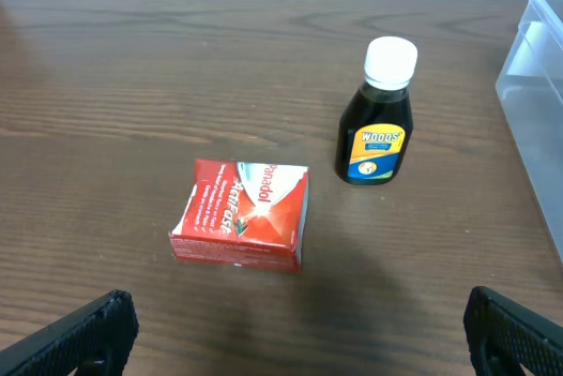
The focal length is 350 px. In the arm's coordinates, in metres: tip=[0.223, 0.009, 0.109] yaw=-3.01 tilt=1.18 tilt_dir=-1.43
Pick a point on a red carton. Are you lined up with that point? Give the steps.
Red carton: pixel (240, 227)
Where the gripper would land if it went straight down: below the picture
Gap right in the picture ≈ -0.032 m
Gap up in the picture ≈ 0.087 m
Picture right, in the arm's axes = (cos(yaw), sin(yaw)) = (cos(-3.01), sin(-3.01)) = (-0.991, -0.131)
Picture up, in the arm's axes = (-sin(yaw), cos(yaw)) = (0.131, -0.991)
Move = gap right · picture right + gap up · picture up = -0.032 · (-0.991, -0.131) + 0.087 · (0.131, -0.991) = (0.043, -0.082) m
Target = tip + move = (0.223, 0.009) + (0.043, -0.082) = (0.266, -0.073) m
Length of the move = √(0.043² + (-0.082)²) = 0.093 m
Lined up (within 0.02 m)? 0.093 ≥ 0.02, so no
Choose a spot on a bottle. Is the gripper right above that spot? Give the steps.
Bottle: pixel (376, 123)
Where the gripper would land if it went straight down: below the picture
Gap right in the picture ≈ 0.057 m
Gap up in the picture ≈ 0.149 m
Picture right, in the arm's axes = (cos(yaw), sin(yaw)) = (cos(-3.01), sin(-3.01)) = (-0.991, -0.131)
Picture up, in the arm's axes = (-sin(yaw), cos(yaw)) = (0.131, -0.991)
Move = gap right · picture right + gap up · picture up = 0.057 · (-0.991, -0.131) + 0.149 · (0.131, -0.991) = (-0.037, -0.155) m
Target = tip + move = (0.223, 0.009) + (-0.037, -0.155) = (0.186, -0.146) m
Length of the move = √((-0.037)² + (-0.155)²) = 0.159 m
Lined up (within 0.02 m)? 0.159 ≥ 0.02, so no
